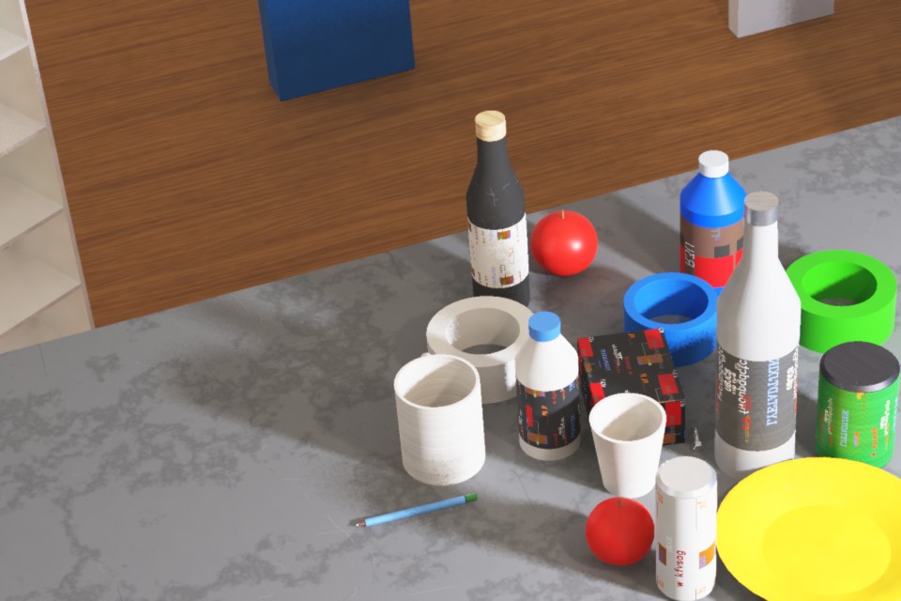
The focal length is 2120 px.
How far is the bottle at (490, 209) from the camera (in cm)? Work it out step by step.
Actual size ~ 5.8 cm
Edges: (467, 211), (524, 208)
Size in pixels = sqrt((524 - 467)**2 + (211 - 208)**2) = 57 px
Distance = focal length * actual size / size in pixels = 2120 * 5.8 / 57 = 215.7 cm
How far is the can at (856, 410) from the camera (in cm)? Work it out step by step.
Actual size ~ 11.2 cm
Edges: (852, 460), (862, 341)
Size in pixels = sqrt((862 - 852)**2 + (460 - 341)**2) = 119 px
Distance = focal length * actual size / size in pixels = 2120 * 11.2 / 119 = 199.5 cm
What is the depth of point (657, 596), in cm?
190.6
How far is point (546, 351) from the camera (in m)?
1.992
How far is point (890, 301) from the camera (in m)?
2.141
